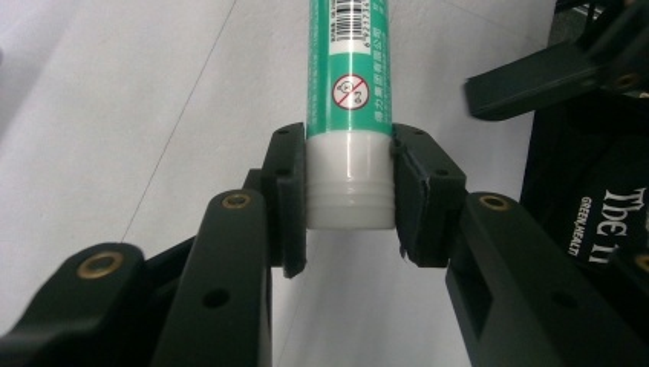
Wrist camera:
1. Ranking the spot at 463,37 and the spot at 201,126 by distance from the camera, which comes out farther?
the spot at 463,37
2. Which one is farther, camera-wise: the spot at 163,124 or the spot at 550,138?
the spot at 550,138
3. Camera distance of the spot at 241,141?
18.0 cm
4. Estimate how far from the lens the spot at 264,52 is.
19.2 cm
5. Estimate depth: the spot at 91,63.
17.5 cm
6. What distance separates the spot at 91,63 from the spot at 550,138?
27.7 cm
